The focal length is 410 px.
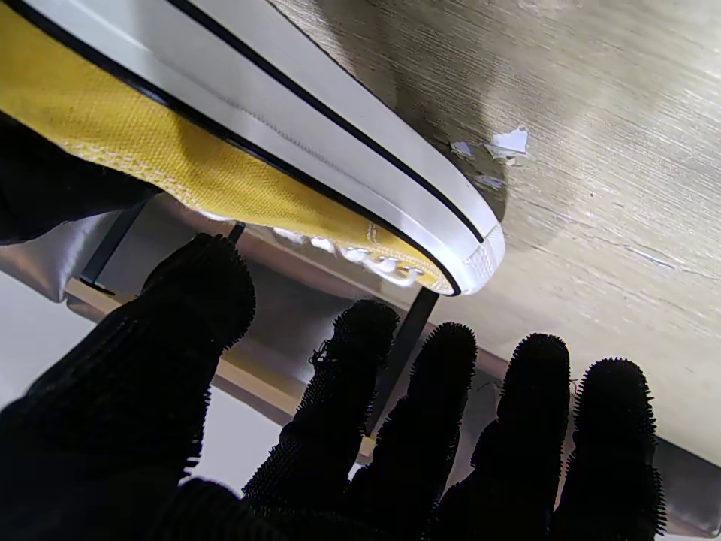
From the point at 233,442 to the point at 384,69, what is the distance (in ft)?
1.665

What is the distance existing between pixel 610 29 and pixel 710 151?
2.11 inches

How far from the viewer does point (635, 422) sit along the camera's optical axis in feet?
0.330

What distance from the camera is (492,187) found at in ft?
0.672

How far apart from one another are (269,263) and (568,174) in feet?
1.550

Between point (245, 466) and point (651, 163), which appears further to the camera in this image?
point (245, 466)

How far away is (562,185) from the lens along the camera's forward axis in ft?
0.582

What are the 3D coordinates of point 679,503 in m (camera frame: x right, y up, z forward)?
(0.421, -0.307, 0.522)

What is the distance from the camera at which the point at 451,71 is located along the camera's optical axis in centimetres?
15.1

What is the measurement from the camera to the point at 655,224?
0.171m

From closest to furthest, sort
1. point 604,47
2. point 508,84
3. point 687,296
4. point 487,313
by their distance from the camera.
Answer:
point 604,47, point 508,84, point 687,296, point 487,313

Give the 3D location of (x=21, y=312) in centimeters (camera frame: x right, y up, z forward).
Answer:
(-44.7, -5.5, 53.6)

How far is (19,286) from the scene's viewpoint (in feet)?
1.785

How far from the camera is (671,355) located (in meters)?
0.284

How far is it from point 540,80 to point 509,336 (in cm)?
34.4

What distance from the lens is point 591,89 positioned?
130mm

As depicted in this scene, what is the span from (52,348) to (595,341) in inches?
24.84

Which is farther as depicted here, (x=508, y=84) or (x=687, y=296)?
(x=687, y=296)

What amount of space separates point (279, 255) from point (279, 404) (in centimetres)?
29.1

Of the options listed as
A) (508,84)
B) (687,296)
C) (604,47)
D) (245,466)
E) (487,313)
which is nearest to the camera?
(604,47)

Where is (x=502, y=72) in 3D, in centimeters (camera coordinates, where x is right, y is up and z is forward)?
(4.8, 6.6, 14.0)

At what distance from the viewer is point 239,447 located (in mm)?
529
